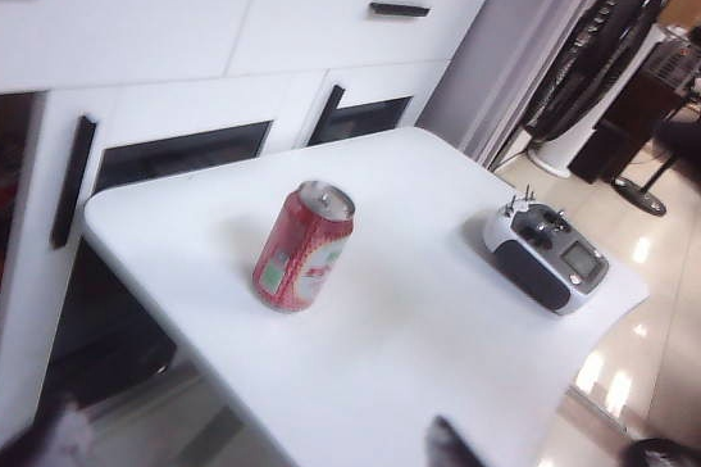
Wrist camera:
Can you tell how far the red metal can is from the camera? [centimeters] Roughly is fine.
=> 49 cm.
